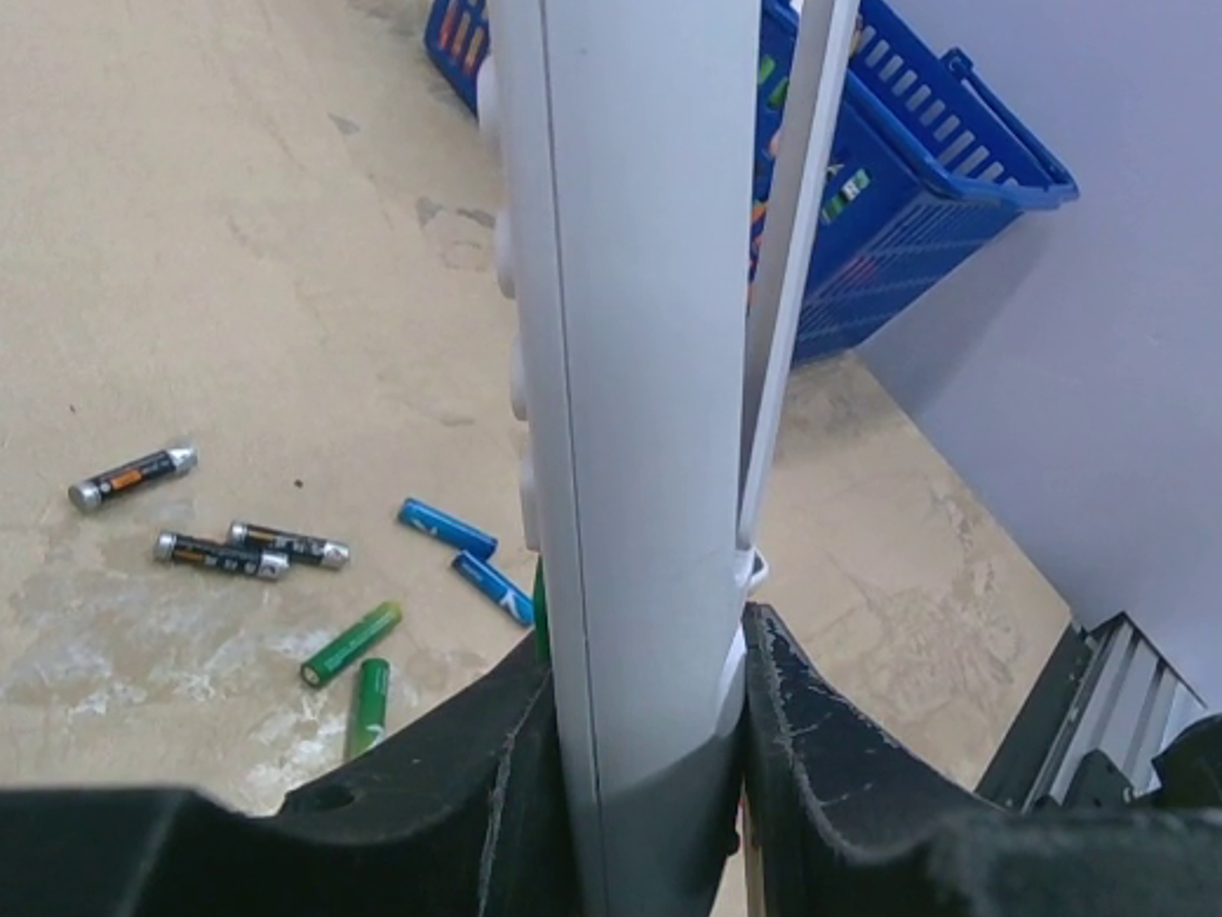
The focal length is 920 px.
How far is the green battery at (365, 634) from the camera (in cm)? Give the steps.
Physical size ≈ 4.4 cm
Edge pixels: (304, 681), (400, 609)
Size in the image = √((400 − 304)² + (681 − 609)²) = 120 px
Depth = focal length × physical size / size in the image = 920 × 4.4 / 120 = 33.7 cm
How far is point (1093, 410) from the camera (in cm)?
71.8
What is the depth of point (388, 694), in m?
0.337
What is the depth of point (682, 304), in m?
0.070
